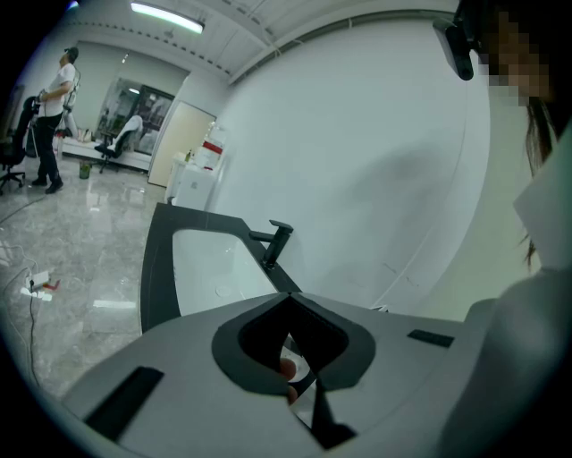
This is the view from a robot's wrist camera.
Please estimate how far the point at <218, 210> lies from the point at <252, 218>.
A. 71.2 inches
B. 39.1 inches
C. 21.4 inches
C.
Judging from the image, how far is the point at <346, 280> from the point at <326, 258>?
A. 3.7 inches
B. 1.1 inches
C. 2.0 inches
A.
how far away is the point at <346, 280> from the camera in this shot
A. 15.0 inches
B. 9.7 inches
C. 23.0 inches
A.
How far back is the point at <325, 215> relative to the point at <374, 266>, as seen by the camera?
A. 4.7 inches
B. 6.7 inches
C. 2.3 inches
D. 3.3 inches
A.
the point at <326, 258> vs the point at <252, 218>, which is further away
A. the point at <252, 218>
B. the point at <326, 258>
A.
Depth-wise, how much farther is the point at <218, 210> than the point at <296, 267>?
A. 36.2 inches
B. 57.4 inches
C. 22.9 inches
D. 14.4 inches
C.
Distance of the point at <374, 266> relative to the point at <325, 215>?
A. 4.5 inches
B. 8.8 inches
C. 1.2 inches
D. 2.3 inches
B.
